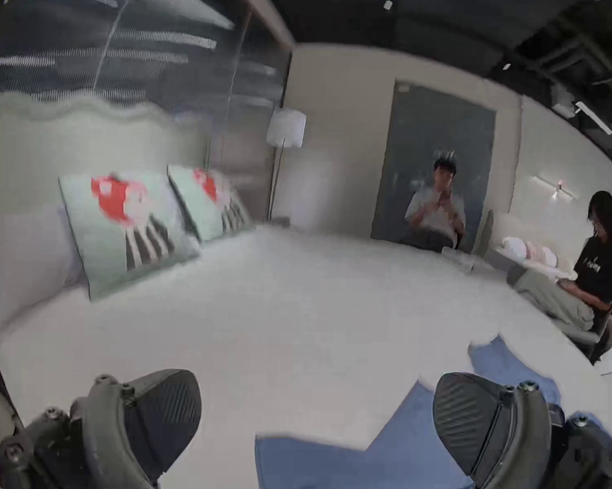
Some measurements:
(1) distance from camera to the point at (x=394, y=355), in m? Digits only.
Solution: 0.398
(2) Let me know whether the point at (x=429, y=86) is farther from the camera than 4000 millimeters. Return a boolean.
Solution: false
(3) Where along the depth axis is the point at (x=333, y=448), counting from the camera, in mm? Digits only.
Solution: 212
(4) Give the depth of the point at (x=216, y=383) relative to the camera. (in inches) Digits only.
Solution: 11.7
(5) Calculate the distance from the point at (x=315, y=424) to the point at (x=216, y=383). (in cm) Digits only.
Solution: 16.1
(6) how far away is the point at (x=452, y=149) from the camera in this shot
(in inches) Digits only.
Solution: 94.5
